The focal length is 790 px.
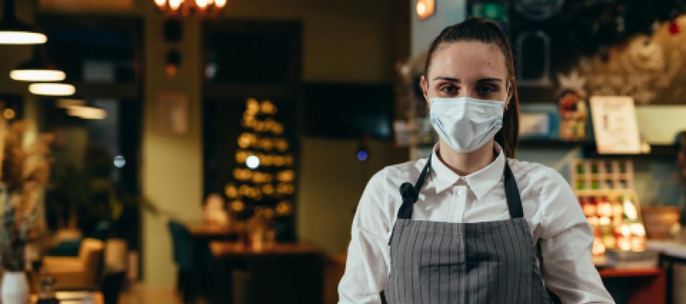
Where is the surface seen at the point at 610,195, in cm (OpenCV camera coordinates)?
(177, 29, 520)

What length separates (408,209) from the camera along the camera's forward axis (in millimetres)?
1525

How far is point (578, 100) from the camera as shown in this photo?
5199 millimetres

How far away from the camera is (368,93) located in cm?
995

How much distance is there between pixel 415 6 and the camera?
523 cm

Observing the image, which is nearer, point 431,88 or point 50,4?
point 431,88

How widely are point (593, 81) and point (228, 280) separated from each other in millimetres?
3966

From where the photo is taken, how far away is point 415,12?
5254mm

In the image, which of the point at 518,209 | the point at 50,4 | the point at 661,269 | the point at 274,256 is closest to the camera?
the point at 518,209

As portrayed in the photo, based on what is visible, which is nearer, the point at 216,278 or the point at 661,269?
the point at 661,269

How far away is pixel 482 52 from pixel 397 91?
7.93 meters

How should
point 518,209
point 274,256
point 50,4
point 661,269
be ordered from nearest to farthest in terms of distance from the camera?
point 518,209 < point 661,269 < point 274,256 < point 50,4

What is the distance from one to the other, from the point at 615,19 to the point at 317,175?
18.3ft

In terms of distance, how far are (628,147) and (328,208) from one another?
18.4 feet

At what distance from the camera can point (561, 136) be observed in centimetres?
519

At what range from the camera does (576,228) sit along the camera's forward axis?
58.6 inches

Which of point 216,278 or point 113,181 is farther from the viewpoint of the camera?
point 113,181

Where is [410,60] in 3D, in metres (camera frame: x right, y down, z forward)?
(0.46, -0.62, 5.32)

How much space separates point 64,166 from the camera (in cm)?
1009

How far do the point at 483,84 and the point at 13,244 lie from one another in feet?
10.9

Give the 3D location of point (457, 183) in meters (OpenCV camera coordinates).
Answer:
(0.22, 0.06, 1.55)

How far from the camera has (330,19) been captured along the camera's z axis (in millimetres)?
10312

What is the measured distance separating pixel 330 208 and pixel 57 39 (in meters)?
4.14
